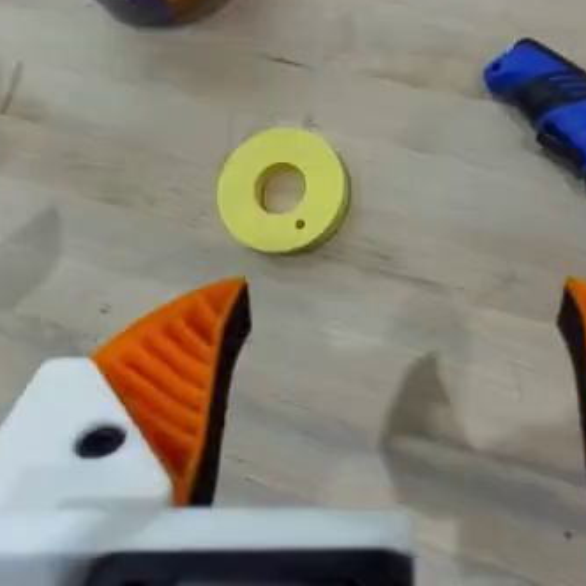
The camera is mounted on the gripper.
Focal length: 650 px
Relative to the camera, the yellow spool seen at (292, 232) sits at a depth of 429 millimetres.
The yellow spool seen at (292, 232) is roughly 92 millimetres across.
